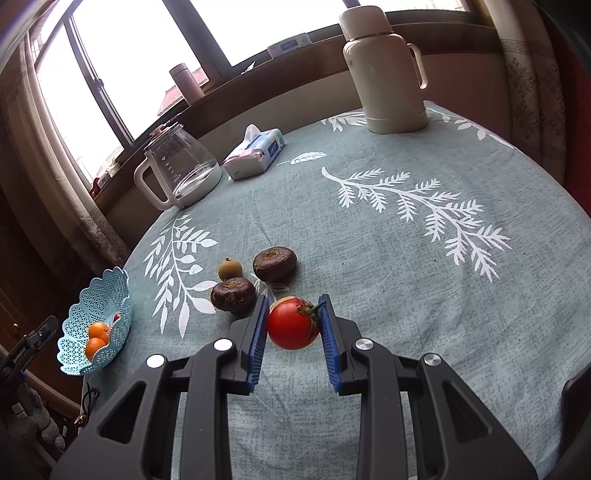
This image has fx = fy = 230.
Find the distance between point (129, 221) and point (146, 196). Give it in inches. A rough figure will do. Digits only.
Answer: 25
Find the distance between point (232, 418) and point (351, 302). Give it in inches. A rough figure will do. Digits only.
Answer: 5
Find the distance between point (279, 404) and point (421, 403). Give it in inches. A rough figure will do. Digits only.
Answer: 4
Could you estimate how far point (279, 404) is from the camera in inches? A rough figure will do. Digits only.
Answer: 5
Depth-wise, which is further back, point (232, 418) or point (421, 403)?
Answer: point (232, 418)
Which would the camera see as farther away: point (351, 302) or point (146, 196)?
Answer: point (146, 196)
Give the depth of point (293, 360) relative to the camera. Give it in inches. A rough figure will do. Digits only.
Answer: 6
